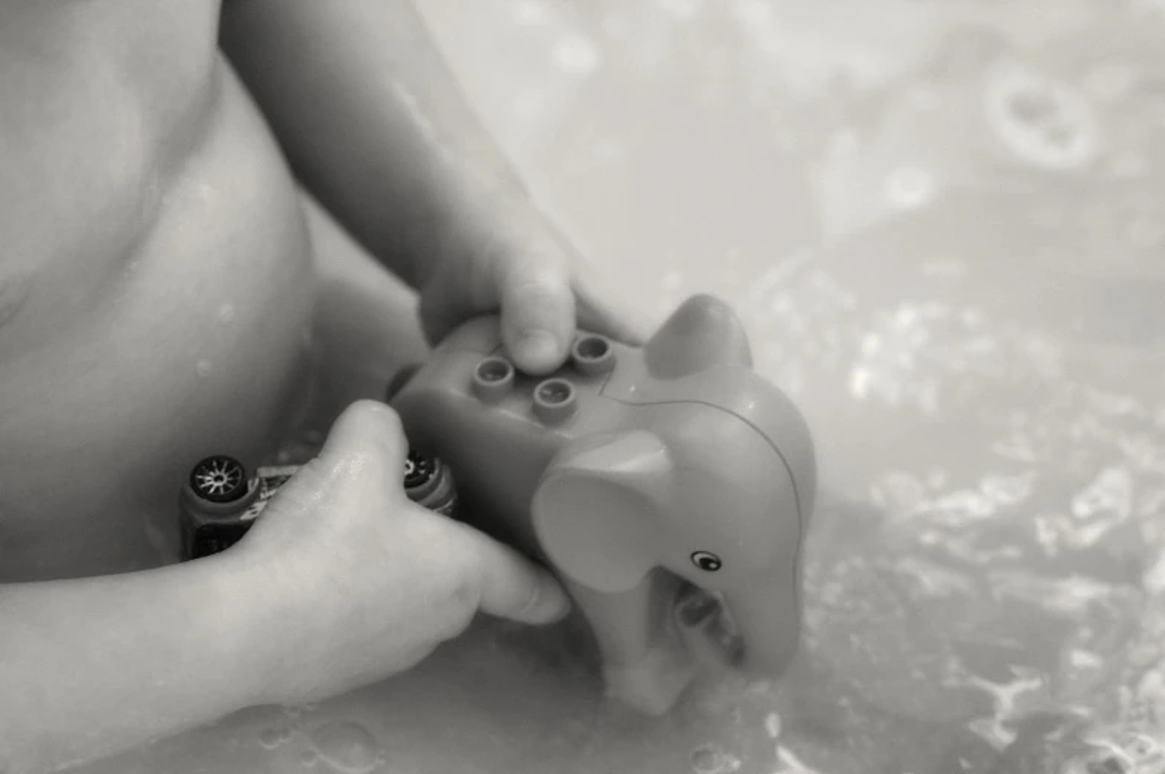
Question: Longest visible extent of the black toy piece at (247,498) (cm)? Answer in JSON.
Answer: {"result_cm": 6.5}

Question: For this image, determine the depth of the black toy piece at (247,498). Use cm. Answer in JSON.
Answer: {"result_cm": 48.9}

